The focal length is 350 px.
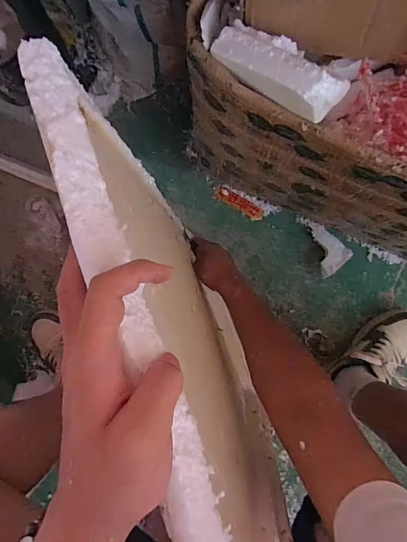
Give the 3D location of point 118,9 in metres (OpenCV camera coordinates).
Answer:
(-0.151, -0.467, 0.626)

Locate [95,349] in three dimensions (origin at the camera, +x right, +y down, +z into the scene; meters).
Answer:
(-0.059, 0.043, 0.192)

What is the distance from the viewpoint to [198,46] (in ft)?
1.38

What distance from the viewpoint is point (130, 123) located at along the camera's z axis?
2.802 feet

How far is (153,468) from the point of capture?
0.580 ft

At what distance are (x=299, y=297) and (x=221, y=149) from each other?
0.36 meters

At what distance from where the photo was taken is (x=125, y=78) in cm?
80.6

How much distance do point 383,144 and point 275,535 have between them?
410 mm

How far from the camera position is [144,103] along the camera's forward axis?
836 millimetres

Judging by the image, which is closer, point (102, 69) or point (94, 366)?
point (94, 366)

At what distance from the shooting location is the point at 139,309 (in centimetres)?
23.1

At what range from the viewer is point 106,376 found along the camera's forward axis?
0.19 m

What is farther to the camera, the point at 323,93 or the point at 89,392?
the point at 323,93

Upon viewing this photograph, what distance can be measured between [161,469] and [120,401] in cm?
4.0

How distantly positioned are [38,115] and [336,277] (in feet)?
2.29

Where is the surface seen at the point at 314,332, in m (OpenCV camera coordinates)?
(0.239, 0.134, 0.773)

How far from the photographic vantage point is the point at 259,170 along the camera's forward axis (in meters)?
0.60

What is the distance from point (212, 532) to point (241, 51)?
43.5 centimetres

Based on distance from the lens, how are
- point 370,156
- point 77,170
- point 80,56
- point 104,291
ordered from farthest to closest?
point 80,56, point 370,156, point 77,170, point 104,291

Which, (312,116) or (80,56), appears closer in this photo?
(312,116)

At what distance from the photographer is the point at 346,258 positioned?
74.3cm

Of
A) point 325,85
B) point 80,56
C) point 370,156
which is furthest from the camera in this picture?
point 80,56

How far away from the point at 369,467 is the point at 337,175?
1.132 ft
